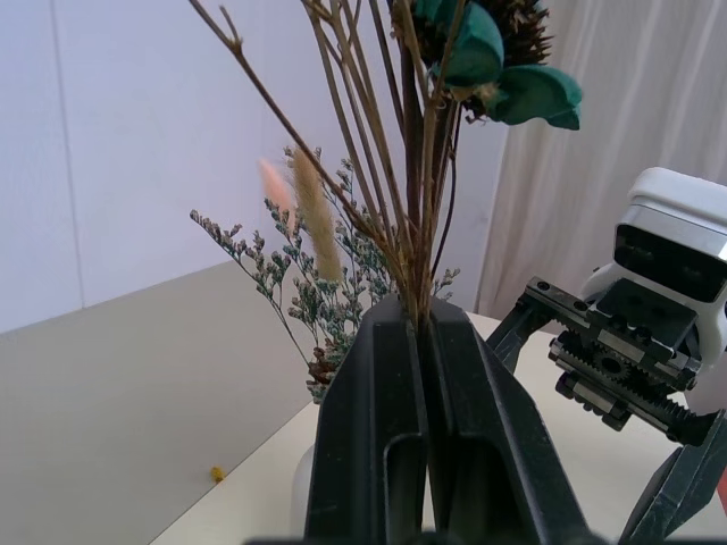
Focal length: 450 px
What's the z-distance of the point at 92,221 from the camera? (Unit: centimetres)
62.1
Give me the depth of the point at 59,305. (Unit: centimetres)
60.5
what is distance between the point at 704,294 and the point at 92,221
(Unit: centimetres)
68.6
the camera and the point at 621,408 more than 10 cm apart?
yep
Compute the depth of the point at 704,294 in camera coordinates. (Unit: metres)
0.160
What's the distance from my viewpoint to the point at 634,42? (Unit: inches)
39.6
